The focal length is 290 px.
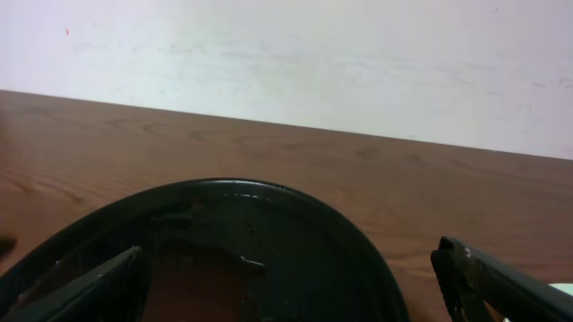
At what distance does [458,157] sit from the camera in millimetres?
523

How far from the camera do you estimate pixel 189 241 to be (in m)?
0.33

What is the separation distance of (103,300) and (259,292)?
0.730ft

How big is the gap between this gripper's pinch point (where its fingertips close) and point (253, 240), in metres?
0.24

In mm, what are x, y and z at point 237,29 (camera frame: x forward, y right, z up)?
(566, -90, 254)

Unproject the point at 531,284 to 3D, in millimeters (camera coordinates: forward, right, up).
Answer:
(63, 54, -27)

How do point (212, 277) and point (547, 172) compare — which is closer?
point (212, 277)

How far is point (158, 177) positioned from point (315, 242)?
265 mm

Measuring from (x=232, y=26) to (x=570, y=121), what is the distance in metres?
0.66

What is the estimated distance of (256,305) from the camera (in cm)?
26.4

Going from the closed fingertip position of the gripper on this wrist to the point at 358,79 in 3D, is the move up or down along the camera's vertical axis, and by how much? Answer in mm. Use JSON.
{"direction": "up", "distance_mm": 189}

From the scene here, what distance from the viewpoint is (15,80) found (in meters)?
0.77

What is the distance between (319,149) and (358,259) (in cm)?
26.1

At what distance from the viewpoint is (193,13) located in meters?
0.57

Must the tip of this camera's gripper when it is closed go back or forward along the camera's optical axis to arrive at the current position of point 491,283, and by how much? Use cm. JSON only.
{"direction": "back", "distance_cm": 2.5}

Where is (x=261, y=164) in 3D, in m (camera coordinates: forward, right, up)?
(0.486, -0.037, -0.007)

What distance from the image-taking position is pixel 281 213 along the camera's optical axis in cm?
37.0

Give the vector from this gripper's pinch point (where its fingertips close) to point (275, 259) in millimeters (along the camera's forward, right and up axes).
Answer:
(213, -9, -71)

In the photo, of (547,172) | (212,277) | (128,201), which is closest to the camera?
(212,277)

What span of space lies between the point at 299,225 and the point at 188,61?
454 millimetres

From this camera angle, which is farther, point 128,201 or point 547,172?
point 547,172

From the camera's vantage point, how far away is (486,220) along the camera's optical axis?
0.38m

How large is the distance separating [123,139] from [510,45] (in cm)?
72.0

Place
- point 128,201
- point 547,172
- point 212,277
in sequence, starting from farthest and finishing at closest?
point 547,172 → point 128,201 → point 212,277

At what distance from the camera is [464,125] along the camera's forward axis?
562 mm

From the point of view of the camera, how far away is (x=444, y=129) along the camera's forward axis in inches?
22.46

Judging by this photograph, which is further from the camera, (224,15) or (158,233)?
(224,15)
